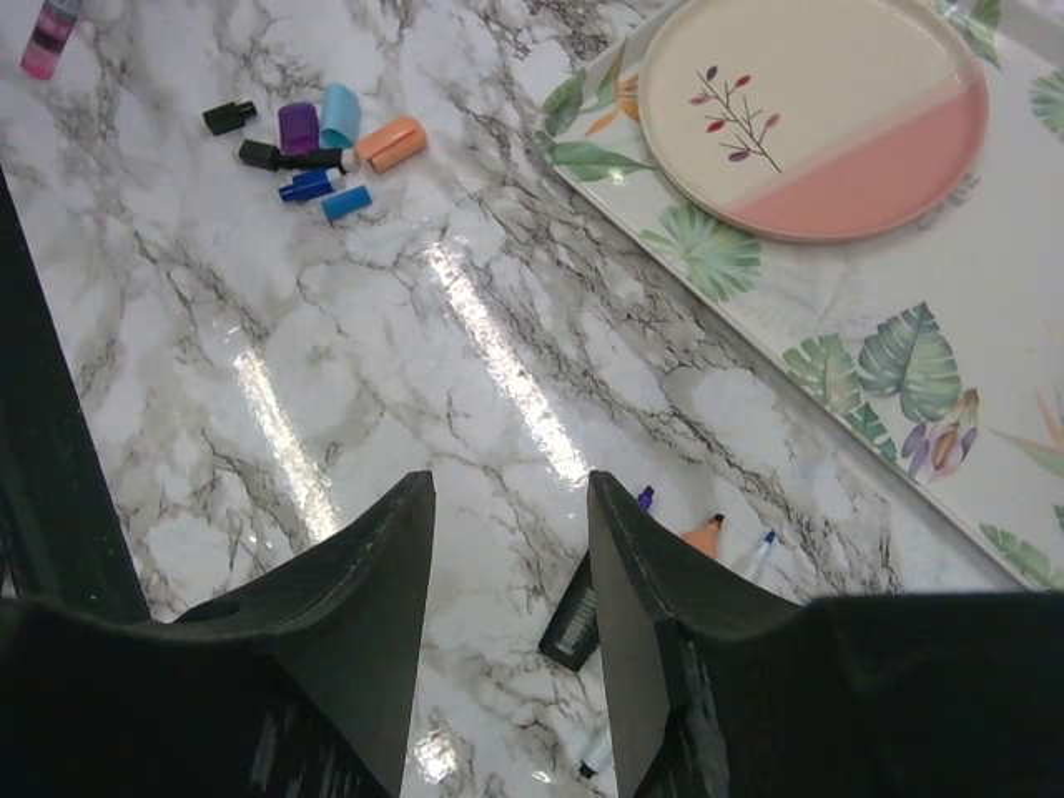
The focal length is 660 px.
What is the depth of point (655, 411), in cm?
36.6
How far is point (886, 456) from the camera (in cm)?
34.5
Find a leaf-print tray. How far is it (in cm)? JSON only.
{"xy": [921, 331], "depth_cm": 36.4}
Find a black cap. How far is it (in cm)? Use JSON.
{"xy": [226, 117], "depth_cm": 43.6}
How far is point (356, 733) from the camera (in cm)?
8.6
